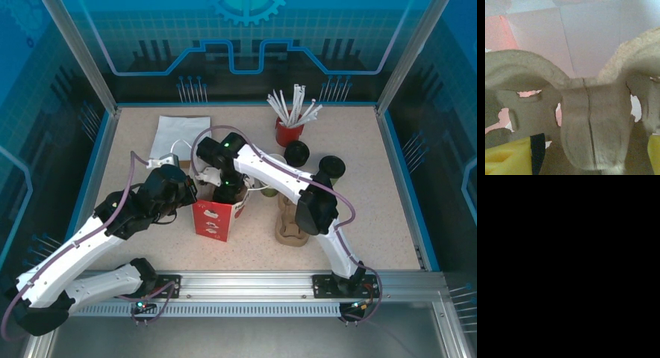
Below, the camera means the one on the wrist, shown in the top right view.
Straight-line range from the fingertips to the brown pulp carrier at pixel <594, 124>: 1.2 in.
